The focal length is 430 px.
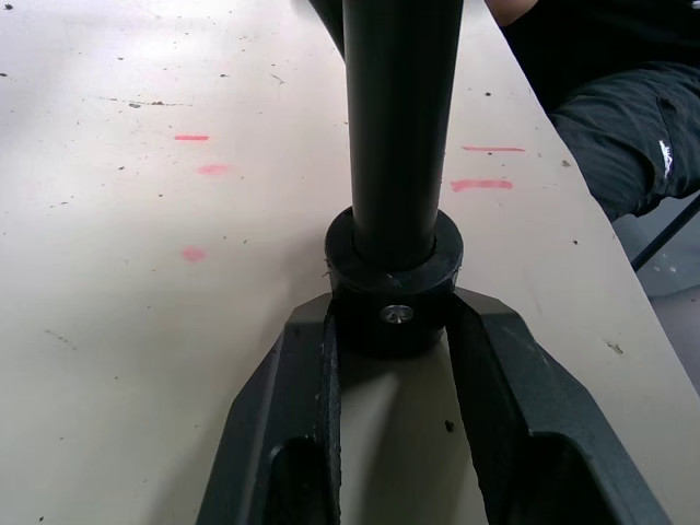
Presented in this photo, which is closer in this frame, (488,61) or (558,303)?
(558,303)

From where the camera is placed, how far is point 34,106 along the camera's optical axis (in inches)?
6.01

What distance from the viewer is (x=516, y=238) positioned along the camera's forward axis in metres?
0.13

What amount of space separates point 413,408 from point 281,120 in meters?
0.11

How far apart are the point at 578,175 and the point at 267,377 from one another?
0.13 meters

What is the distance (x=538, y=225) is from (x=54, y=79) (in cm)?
18.4

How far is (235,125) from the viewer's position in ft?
0.50

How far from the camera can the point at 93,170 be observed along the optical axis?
0.440ft

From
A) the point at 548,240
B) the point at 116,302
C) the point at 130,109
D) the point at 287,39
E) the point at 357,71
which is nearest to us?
the point at 357,71

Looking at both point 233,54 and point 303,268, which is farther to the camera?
point 233,54

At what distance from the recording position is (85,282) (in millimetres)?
107

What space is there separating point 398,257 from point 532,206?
0.08 metres

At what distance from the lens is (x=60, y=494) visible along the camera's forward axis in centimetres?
7.8

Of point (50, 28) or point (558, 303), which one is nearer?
point (558, 303)

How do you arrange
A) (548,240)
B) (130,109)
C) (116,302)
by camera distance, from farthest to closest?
(130,109) > (548,240) > (116,302)

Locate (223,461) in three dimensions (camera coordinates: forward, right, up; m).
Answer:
(0.059, -0.017, -0.027)

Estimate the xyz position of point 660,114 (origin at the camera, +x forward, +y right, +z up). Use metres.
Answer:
(0.507, 0.375, 0.177)

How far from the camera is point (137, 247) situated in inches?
4.49

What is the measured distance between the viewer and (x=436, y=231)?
0.287 feet

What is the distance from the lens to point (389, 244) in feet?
0.26

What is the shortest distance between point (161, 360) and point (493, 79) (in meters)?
0.17

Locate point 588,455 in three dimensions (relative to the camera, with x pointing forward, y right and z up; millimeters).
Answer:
(57, 32, -26)

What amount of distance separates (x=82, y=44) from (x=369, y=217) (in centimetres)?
17.6
